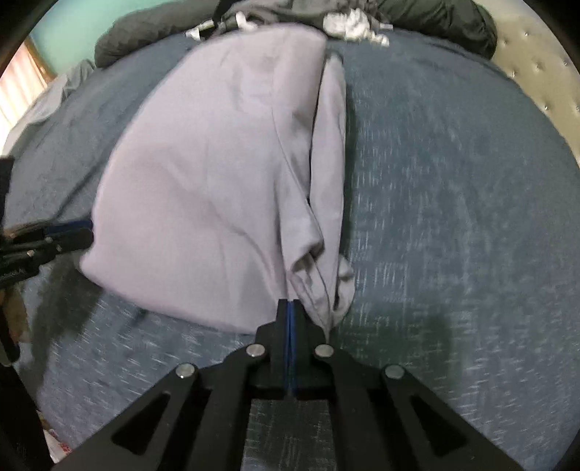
point (x=170, y=275) camera range:
124 mm
point (x=130, y=316) z-depth:
126 mm
lens-to-point (x=253, y=206) distance:
126 mm
estimated depth of point (x=309, y=213):
120 mm
point (x=145, y=351) depth from viewpoint:
113 mm
point (x=153, y=382) depth estimate:
102 mm
camera range to point (x=421, y=303):
112 mm
